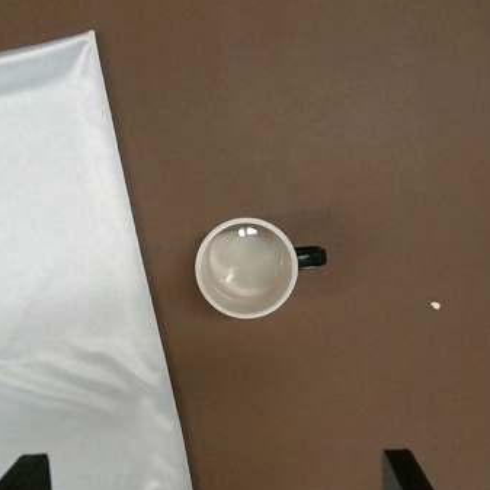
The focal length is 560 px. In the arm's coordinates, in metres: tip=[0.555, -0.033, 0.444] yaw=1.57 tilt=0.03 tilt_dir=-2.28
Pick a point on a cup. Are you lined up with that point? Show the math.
Cup: pixel (246, 268)
Going straight down, the gripper lands at: (251, 272)
Offset right in the image ≈ -0.005 m
Offset up in the image ≈ 0.004 m
Image right, in the arm's axes = (cos(yaw), sin(yaw)) = (cos(1.57), sin(1.57)) = (0.001, 1.000)
Image up, in the arm's axes = (-sin(yaw), cos(yaw)) = (-1.000, 0.001)
Move = offset right × image right + offset up × image up = -0.005 × (0.001, 1.000) + 0.004 × (-1.000, 0.001) = (-0.004, -0.005) m
Target = tip + move = (0.555, -0.033) + (-0.004, -0.005) = (0.551, -0.038) m
Distance to move = √((-0.004)² + (-0.005)²) = 0.006 m
Lined up (within 0.02 m)? 0.006 < 0.02, so yes
